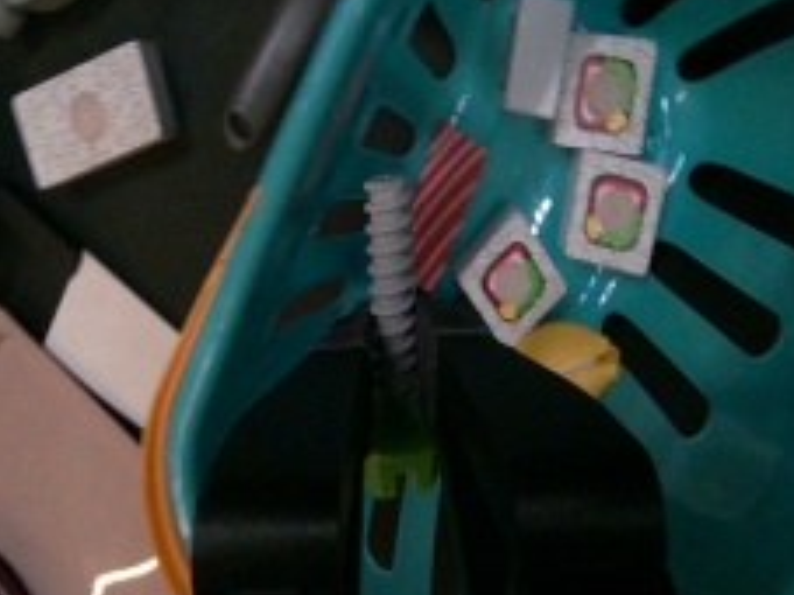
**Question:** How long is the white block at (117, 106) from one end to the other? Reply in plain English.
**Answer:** The longest measurement of the white block at (117, 106) is around 2.8 inches.

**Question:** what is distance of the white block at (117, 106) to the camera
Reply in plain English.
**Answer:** The distance between the lens and the white block at (117, 106) is 10.1 inches.

